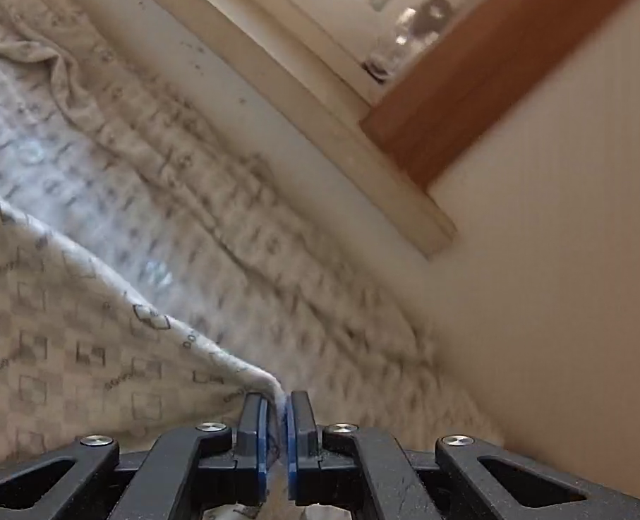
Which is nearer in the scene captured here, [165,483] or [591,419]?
[165,483]

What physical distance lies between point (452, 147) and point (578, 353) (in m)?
0.214

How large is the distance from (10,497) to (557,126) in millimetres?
394

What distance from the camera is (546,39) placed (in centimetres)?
33.3

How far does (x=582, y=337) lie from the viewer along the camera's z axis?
41.6cm

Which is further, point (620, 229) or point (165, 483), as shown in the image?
point (620, 229)

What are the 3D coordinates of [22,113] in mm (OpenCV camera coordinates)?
(-171, -87, 262)

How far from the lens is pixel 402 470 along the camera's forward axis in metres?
0.078

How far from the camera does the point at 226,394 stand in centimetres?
14.8

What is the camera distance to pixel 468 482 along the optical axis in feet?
0.237

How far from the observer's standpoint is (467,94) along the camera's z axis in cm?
36.2

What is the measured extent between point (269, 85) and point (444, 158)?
0.463 feet

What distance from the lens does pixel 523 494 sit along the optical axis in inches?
2.92

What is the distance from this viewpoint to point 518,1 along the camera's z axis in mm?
326

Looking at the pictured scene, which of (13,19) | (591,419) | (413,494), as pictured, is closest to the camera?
(413,494)

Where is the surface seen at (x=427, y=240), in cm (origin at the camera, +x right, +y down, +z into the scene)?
(8.5, -1.6, 40.8)

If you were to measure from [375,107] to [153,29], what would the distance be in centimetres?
18.9

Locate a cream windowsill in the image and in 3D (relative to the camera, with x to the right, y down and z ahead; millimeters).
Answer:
[266, 39], at (-37, -163, 364)
